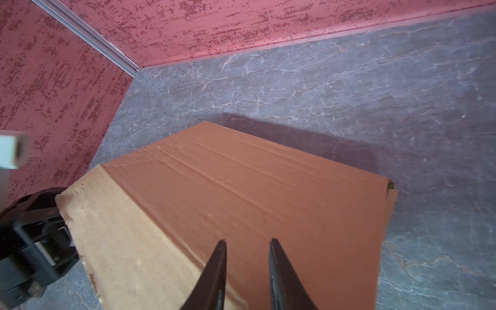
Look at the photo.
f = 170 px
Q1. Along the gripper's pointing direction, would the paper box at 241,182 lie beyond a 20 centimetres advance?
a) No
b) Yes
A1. a) No

